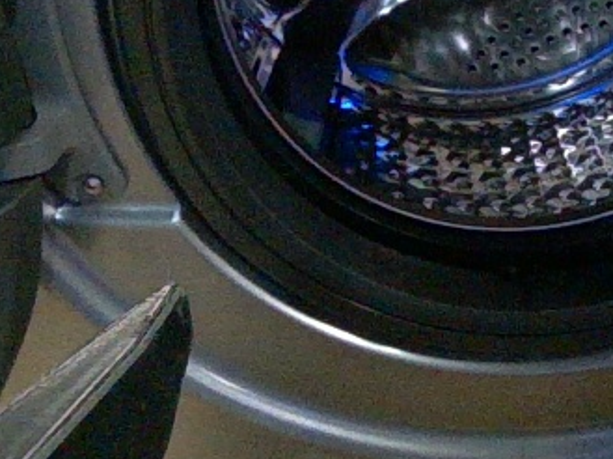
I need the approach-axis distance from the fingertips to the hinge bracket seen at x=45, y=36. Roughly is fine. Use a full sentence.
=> The hinge bracket seen at x=45, y=36 lies ahead of the gripper tips, along the gripper axis, by 8 in.
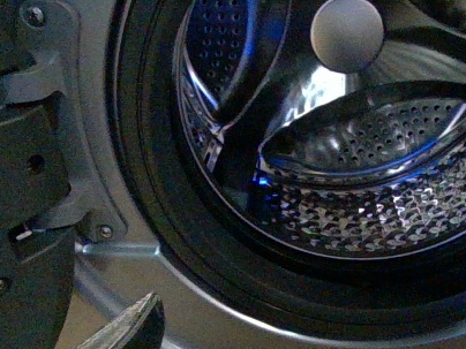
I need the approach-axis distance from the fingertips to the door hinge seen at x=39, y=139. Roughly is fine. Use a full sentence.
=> The door hinge seen at x=39, y=139 lies ahead of the gripper tips, along the gripper axis, by 7 in.
